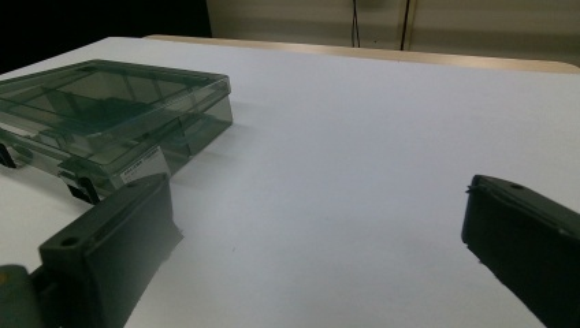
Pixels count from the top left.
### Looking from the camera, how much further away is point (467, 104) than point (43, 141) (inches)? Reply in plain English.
About 2.8 inches.

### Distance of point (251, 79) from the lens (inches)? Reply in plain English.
About 14.7 inches from the camera.

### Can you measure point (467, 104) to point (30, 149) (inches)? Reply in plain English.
They're about 14.6 inches apart.

